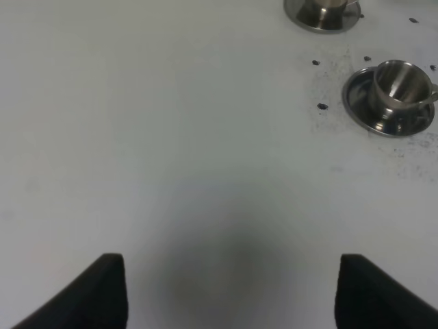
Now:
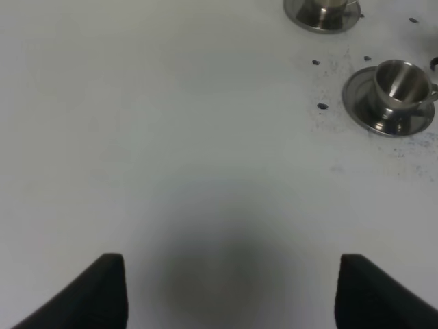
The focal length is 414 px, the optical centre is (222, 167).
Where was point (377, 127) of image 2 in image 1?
[377, 127]
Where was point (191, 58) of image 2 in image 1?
[191, 59]
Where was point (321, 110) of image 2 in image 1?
[322, 110]
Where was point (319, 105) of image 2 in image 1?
[319, 105]
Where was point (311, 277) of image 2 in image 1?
[311, 278]
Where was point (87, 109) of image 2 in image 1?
[87, 110]
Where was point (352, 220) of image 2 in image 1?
[352, 220]
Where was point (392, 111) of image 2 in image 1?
[392, 111]
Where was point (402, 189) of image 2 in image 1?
[402, 189]
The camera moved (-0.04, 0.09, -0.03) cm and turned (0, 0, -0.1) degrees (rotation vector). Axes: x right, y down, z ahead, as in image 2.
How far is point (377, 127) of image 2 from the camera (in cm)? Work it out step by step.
Same point in image 1: (377, 127)
Lens distortion: small
With the camera's turn undone = (377, 127) rotated by (0, 0, 0.1) degrees = (377, 127)
Shift in x = 377 - 377 = 0 px, too small to triangulate
Estimated depth ≈ 41.8 cm
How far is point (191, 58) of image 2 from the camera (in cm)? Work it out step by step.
Same point in image 1: (191, 59)
Lens distortion: small
With the camera's turn undone = (191, 59) rotated by (0, 0, 0.1) degrees = (191, 59)
Shift in y = 59 - 58 = 1 px, too small to triangulate
Estimated depth ≈ 46.5 cm
